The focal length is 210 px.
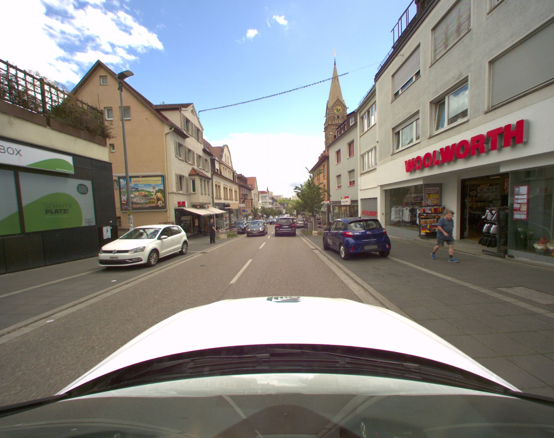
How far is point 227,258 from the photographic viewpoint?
27.4 feet

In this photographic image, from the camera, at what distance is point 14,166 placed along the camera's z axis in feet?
22.3

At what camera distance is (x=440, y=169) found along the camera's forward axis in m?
8.25

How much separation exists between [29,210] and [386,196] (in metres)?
16.9

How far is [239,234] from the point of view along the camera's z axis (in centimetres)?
2159

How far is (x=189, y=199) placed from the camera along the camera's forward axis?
20.1 metres

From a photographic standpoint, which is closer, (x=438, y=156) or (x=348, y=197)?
(x=438, y=156)

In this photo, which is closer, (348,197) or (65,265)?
(65,265)

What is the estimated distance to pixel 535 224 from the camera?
597cm

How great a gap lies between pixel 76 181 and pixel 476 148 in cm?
1521

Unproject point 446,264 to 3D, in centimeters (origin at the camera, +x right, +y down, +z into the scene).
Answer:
(469, 129, 588)

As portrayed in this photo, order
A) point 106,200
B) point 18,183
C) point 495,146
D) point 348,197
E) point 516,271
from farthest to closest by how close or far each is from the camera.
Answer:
point 348,197 → point 106,200 → point 18,183 → point 495,146 → point 516,271

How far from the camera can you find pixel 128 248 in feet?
22.6

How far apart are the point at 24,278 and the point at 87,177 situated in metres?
5.19

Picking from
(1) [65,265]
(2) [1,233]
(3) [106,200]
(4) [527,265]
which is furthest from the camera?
(3) [106,200]

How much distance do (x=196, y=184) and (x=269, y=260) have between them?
15717mm

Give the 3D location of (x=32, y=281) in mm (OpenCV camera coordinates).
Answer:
(-6736, 1718, 5625)

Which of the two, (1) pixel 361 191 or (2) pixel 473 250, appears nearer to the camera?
(2) pixel 473 250

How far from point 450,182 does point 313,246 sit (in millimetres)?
6897

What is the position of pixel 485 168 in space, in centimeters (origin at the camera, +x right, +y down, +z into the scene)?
(746, -177, 755)

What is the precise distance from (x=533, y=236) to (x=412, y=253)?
3039 millimetres

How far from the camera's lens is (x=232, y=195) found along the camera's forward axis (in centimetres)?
3823

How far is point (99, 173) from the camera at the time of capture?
10054 millimetres
